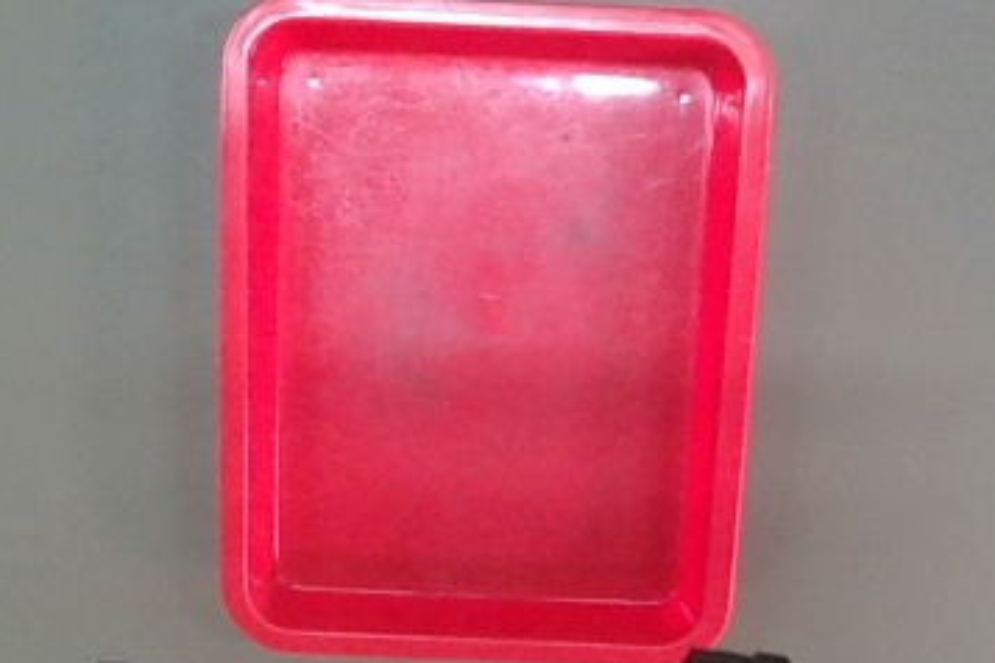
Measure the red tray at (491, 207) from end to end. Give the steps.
Physical size ≈ 33.0 cm
Opposite edges: (471, 656), (501, 2)
Apparent size = √((501 - 471)² + (656 - 2)²) = 655 px
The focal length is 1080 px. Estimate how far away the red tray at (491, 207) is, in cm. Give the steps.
Depth = focal length × physical size / apparent size = 1080 × 33.0 / 655 = 54.4 cm
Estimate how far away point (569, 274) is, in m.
0.558
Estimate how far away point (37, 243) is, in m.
0.559
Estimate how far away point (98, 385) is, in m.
0.570
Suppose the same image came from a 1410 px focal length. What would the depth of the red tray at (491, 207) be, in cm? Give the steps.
Depth = focal length × physical size / apparent size = 1410 × 33.0 / 655 = 71.0 cm
